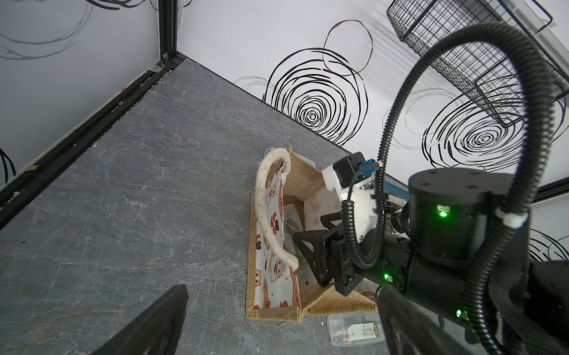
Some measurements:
To get my fingers lined up with the canvas bag at (279,300), which way and how far do I move sideways?
Answer:
0.004 m to the left
Along the line the hand is pointing, how far ahead of the fingertips does the canvas bag at (279,300) lie?
Answer:
0.100 m
